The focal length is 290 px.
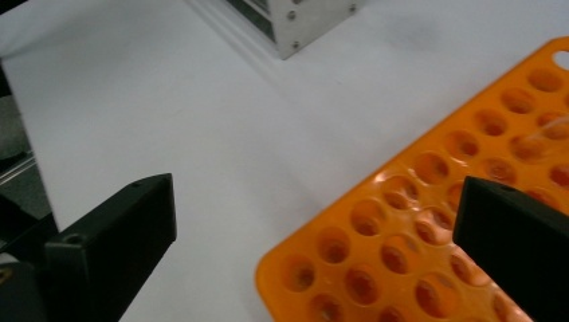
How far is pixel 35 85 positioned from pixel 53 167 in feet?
0.406

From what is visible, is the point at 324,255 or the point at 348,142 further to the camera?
the point at 348,142

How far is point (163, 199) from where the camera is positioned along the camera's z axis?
0.086 metres

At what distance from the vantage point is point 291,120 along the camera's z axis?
0.798 feet

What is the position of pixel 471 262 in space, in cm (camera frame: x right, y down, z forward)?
(8.6, 4.7, 13.3)

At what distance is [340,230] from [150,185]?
9.8cm

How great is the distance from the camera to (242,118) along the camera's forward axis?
0.830 ft

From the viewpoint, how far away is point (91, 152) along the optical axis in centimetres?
26.5

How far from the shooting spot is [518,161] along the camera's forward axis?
150mm

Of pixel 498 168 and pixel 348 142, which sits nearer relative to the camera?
pixel 498 168

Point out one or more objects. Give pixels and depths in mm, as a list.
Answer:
- orange rack (430, 222): 145 mm
- metal rack (295, 20): 251 mm

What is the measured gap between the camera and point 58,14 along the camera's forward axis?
1.236ft

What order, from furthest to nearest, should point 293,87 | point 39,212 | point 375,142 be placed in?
point 39,212
point 293,87
point 375,142

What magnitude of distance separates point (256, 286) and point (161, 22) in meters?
0.319

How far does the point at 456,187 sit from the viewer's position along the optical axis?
15.0 cm

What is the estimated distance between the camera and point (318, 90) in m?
0.253

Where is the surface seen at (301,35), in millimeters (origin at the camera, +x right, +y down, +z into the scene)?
(15, -115, 266)

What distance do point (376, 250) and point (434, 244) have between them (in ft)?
0.090
